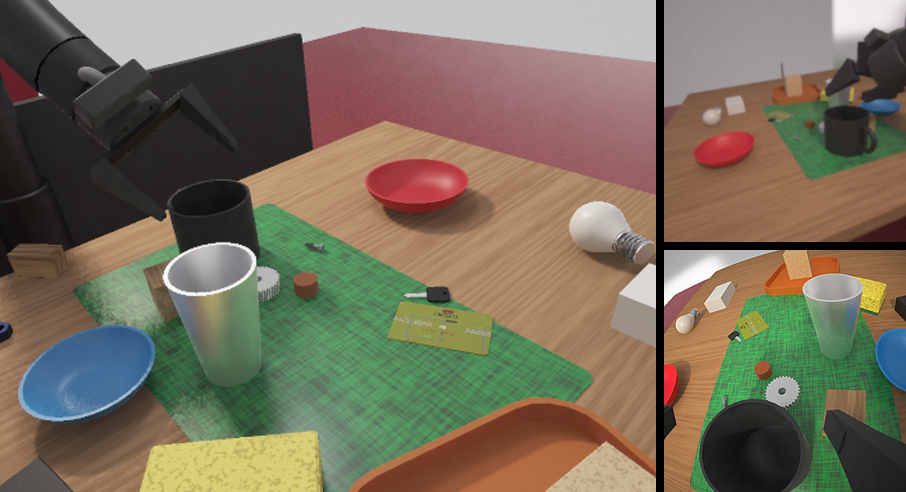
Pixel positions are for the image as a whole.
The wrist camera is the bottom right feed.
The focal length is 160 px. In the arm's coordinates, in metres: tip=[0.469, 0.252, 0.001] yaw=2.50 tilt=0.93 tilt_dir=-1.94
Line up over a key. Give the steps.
Key: pixel (735, 335)
Going straight down, the gripper lands at: (783, 445)
Offset right in the image ~ -0.090 m
Offset up in the image ~ 0.215 m
Image right, in the arm's axes = (cos(yaw), sin(yaw)) = (cos(2.50), sin(2.50)) = (-0.801, 0.598)
Image up, in the arm's axes = (-sin(yaw), cos(yaw)) = (-0.598, -0.801)
Move = offset right * image right + offset up * image up = -0.090 * (-0.801, 0.598) + 0.215 * (-0.598, -0.801) = (-0.056, -0.226) m
New position = tip + move = (0.469, 0.252) + (-0.056, -0.226) = (0.413, 0.026) m
Distance to move = sqrt((-0.056)**2 + (-0.226)**2) = 0.233 m
Lined up to begin with (within 0.02 m)? 0.233 >= 0.02, so no
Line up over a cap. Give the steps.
Cap: pixel (763, 370)
Going straight down, the gripper lands at: (783, 445)
Offset right in the image ~ -0.021 m
Offset up in the image ~ 0.104 m
Image right, in the arm's axes = (cos(yaw), sin(yaw)) = (cos(2.50), sin(2.50)) = (-0.801, 0.598)
Image up, in the arm's axes = (-sin(yaw), cos(yaw)) = (-0.598, -0.801)
Move = offset right * image right + offset up * image up = -0.021 * (-0.801, 0.598) + 0.104 * (-0.598, -0.801) = (-0.045, -0.096) m
New position = tip + move = (0.469, 0.252) + (-0.045, -0.096) = (0.424, 0.156) m
Distance to move = sqrt((-0.045)**2 + (-0.096)**2) = 0.106 m
Lined up to begin with (within 0.02 m)? 0.106 >= 0.02, so no
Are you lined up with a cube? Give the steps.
Cube: pixel (846, 404)
Going straight down, the gripper lands at: (783, 445)
Offset right in the image ~ 0.071 m
Offset up in the image ~ 0.023 m
Image right, in the arm's axes = (cos(yaw), sin(yaw)) = (cos(2.50), sin(2.50)) = (-0.801, 0.598)
Image up, in the arm's axes = (-sin(yaw), cos(yaw)) = (-0.598, -0.801)
Move = offset right * image right + offset up * image up = 0.071 * (-0.801, 0.598) + 0.023 * (-0.598, -0.801) = (-0.071, 0.024) m
New position = tip + move = (0.469, 0.252) + (-0.071, 0.024) = (0.398, 0.276) m
Distance to move = sqrt((-0.071)**2 + 0.024**2) = 0.075 m
Lined up (within 0.02 m)? 0.075 >= 0.02, so no
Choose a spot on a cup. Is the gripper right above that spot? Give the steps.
Cup: pixel (834, 313)
Going straight down, the gripper lands at: (783, 445)
Offset right in the image ~ 0.080 m
Offset up in the image ~ 0.100 m
Image right, in the arm's axes = (cos(yaw), sin(yaw)) = (cos(2.50), sin(2.50)) = (-0.801, 0.598)
Image up, in the arm's axes = (-sin(yaw), cos(yaw)) = (-0.598, -0.801)
Move = offset right * image right + offset up * image up = 0.080 * (-0.801, 0.598) + 0.100 * (-0.598, -0.801) = (-0.124, -0.032) m
New position = tip + move = (0.469, 0.252) + (-0.124, -0.032) = (0.345, 0.220) m
Distance to move = sqrt((-0.124)**2 + (-0.032)**2) = 0.128 m
Lined up (within 0.02 m)? 0.128 >= 0.02, so no
